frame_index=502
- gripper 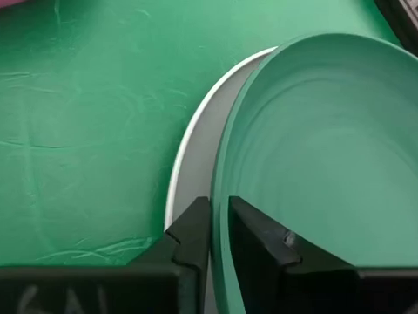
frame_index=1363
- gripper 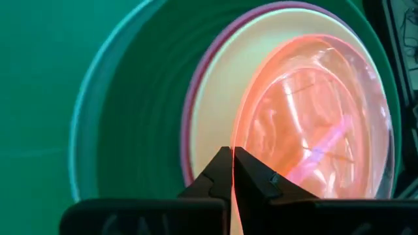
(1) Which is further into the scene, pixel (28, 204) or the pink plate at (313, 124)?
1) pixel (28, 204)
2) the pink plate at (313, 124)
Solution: 2) the pink plate at (313, 124)
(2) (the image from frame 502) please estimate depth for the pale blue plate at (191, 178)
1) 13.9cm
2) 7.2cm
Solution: 1) 13.9cm
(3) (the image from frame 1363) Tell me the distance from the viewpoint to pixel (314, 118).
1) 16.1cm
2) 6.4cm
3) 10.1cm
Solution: 1) 16.1cm
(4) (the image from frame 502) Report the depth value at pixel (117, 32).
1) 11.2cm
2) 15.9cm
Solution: 2) 15.9cm
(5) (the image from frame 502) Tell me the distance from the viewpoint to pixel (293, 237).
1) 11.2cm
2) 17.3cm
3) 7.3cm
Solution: 3) 7.3cm
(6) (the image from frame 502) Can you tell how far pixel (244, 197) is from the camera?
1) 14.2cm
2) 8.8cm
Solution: 1) 14.2cm
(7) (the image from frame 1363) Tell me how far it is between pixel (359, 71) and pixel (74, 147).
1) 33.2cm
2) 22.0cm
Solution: 2) 22.0cm
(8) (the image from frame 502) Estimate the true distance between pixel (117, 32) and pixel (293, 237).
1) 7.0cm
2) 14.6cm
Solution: 2) 14.6cm
